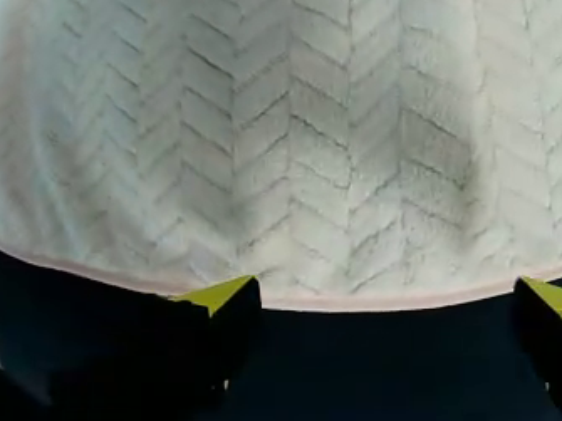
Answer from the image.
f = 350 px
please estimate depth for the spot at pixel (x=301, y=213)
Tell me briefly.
The spot at pixel (x=301, y=213) appears at a camera distance of 15.2 centimetres.

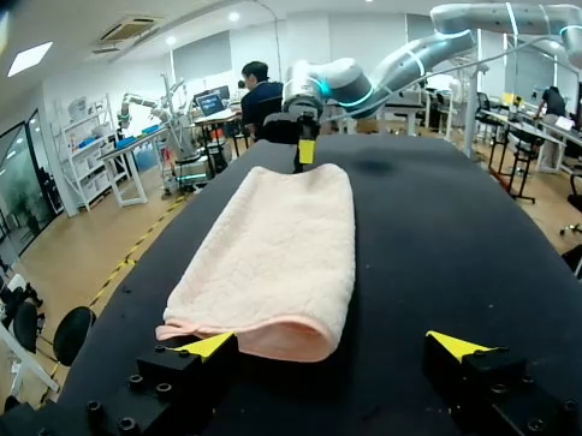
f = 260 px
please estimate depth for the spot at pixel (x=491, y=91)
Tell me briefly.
The spot at pixel (x=491, y=91) appears at a camera distance of 333.7 centimetres.

